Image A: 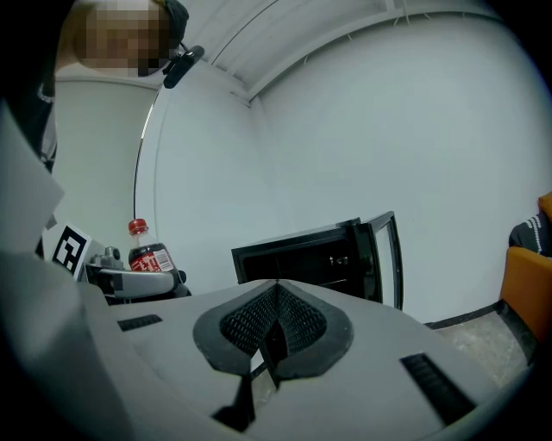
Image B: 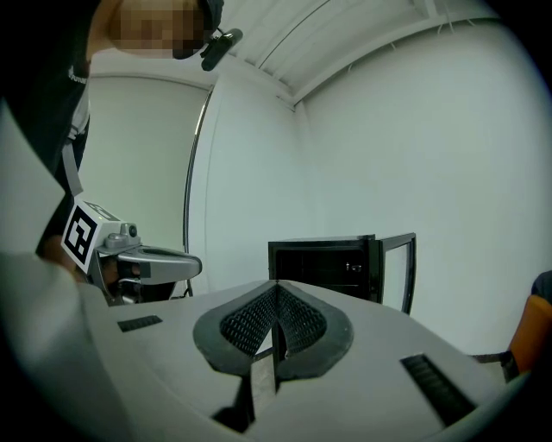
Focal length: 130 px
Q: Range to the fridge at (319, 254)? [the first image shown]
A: Approximately 41.1 cm.
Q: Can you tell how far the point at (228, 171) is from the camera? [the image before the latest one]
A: About 94.7 cm.
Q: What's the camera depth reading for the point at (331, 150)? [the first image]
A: Looks like 91.8 cm.
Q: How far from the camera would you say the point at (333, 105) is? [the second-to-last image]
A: 85.5 cm or so.
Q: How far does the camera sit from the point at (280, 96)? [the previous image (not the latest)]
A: Estimated at 113.4 cm.
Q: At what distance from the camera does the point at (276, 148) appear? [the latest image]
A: Estimated at 116.2 cm.
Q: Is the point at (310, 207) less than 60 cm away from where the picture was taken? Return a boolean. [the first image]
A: False
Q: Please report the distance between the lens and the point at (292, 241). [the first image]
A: Depth: 36.9 cm.
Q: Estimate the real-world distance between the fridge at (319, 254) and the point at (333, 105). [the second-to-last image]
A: Straight line: 121.8 cm.
